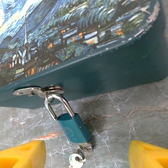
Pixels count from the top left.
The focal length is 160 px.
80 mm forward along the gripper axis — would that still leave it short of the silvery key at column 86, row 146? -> no
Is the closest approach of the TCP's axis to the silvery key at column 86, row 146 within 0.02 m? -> no
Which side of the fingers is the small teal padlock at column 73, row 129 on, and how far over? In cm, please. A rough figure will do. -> left by 1 cm
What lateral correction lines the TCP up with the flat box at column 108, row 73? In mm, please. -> right by 12 mm
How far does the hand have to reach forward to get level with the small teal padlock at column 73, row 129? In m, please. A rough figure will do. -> 0.03 m
